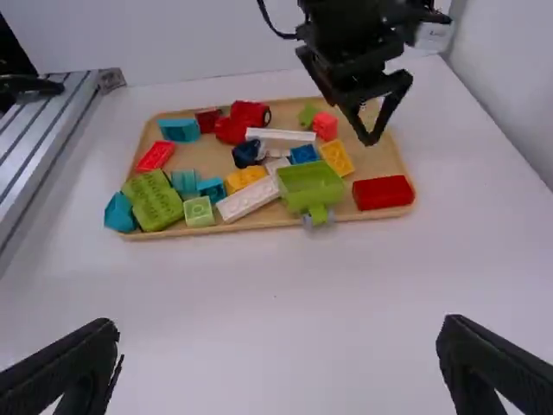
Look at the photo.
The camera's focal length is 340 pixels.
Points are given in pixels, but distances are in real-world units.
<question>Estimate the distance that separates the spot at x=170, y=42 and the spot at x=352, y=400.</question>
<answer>about 64.1 cm</answer>
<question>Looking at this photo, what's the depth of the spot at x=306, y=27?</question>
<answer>about 32.7 cm</answer>
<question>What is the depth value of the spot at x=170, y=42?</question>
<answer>about 62.6 cm</answer>
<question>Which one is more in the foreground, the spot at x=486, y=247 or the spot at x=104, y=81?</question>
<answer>the spot at x=486, y=247</answer>
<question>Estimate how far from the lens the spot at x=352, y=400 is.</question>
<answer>about 28.2 cm</answer>
